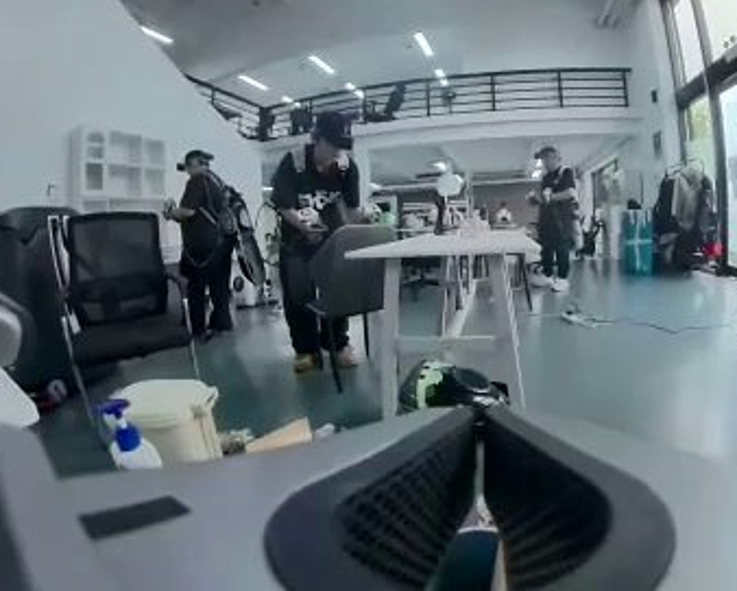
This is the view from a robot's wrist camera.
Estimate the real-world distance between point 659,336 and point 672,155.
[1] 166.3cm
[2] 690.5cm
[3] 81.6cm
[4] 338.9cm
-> 4
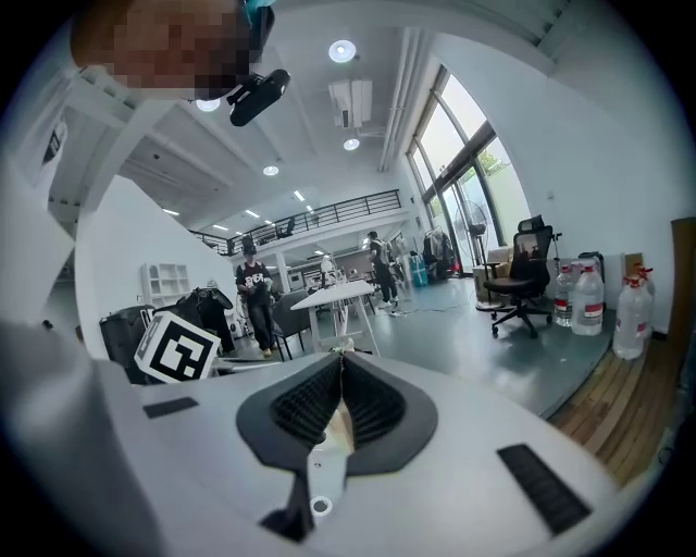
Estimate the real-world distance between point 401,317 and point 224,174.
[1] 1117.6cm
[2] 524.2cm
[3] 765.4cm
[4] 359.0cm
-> 3
